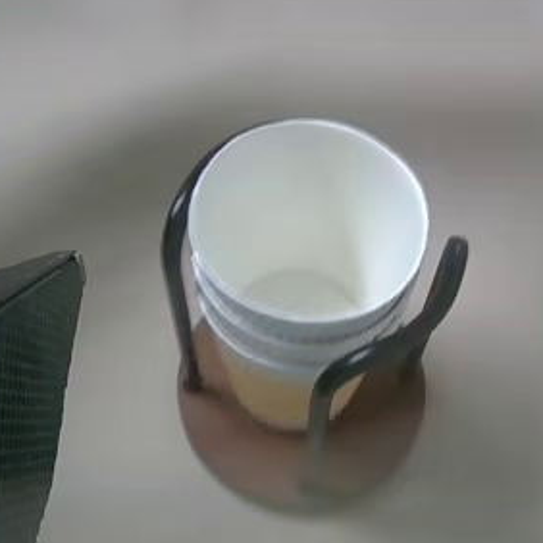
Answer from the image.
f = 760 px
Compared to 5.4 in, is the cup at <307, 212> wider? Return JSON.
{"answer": false}
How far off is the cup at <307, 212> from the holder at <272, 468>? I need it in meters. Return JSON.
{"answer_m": 0.111}
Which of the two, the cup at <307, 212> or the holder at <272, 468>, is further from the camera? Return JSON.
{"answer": "holder"}
